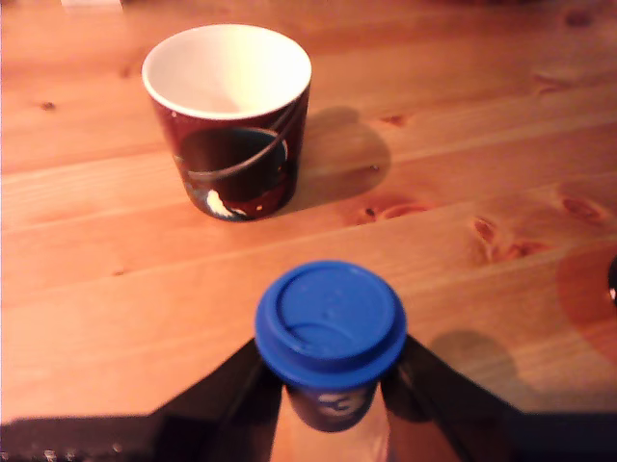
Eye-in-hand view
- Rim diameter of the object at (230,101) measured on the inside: 7.7cm
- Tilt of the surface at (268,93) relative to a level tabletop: 85°
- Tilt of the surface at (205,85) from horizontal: 85°
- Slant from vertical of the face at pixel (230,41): 12°
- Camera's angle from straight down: 39°
